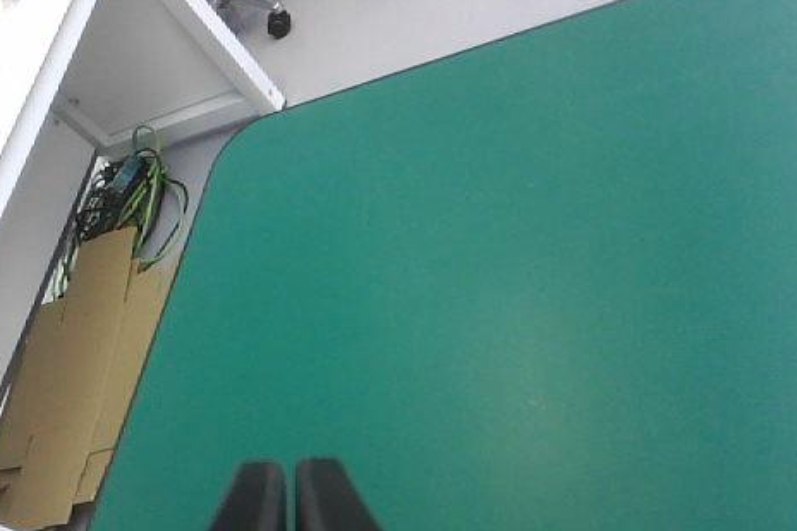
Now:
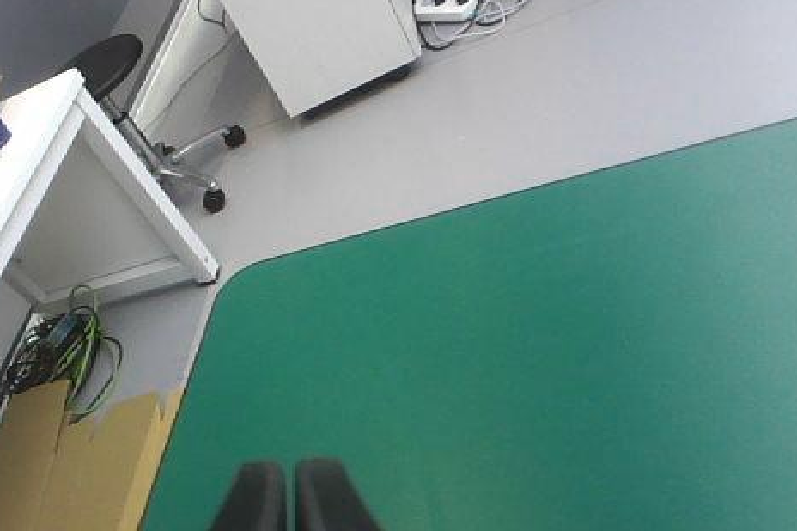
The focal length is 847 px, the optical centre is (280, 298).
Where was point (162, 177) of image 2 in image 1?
[222, 0]
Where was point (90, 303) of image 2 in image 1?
[152, 145]
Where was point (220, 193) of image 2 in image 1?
[285, 15]
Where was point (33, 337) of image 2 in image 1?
[100, 182]
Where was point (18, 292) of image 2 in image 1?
[79, 135]
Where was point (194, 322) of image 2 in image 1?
hidden
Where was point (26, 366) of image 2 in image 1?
[95, 213]
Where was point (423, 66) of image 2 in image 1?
out of view
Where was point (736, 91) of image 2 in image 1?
out of view
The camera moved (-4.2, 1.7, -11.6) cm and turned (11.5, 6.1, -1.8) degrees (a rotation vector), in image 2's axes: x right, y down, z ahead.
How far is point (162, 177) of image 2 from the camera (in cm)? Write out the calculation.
Same point in image 1: (222, 0)
Lens distortion: small
Corrected for the turn = (222, 0) rotated by (-11.5, -6.1, 1.8) degrees = (142, 175)
Disparity in x = 142 - 162 = -20 px
Pixels from centre = 142 - 280 = -138 px
Depth = (focal length · move right - pixels from centre · move ahead) / disparity = (847 · (-4.2) - (-138) · (-11.6)) / (-20) = (-3557.4 - 1600.8) / (-20) = -5158.2 / (-20) = 257.9 cm
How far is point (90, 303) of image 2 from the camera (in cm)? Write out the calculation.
Same point in image 1: (152, 145)
Lens distortion: small
Corrected for the turn = (152, 145) rotated by (-11.5, -6.1, 1.8) degrees = (63, 310)
Disparity in x = 63 - 90 = -27 px
Pixels from centre = 63 - 280 = -217 px
Depth = (focal length · move right - pixels from centre · move ahead) / disparity = (847 · (-4.2) - (-217) · (-11.6)) / (-27) = (-3557.4 - 2517.2) / (-27) = -6074.6 / (-27) = 225.0 cm
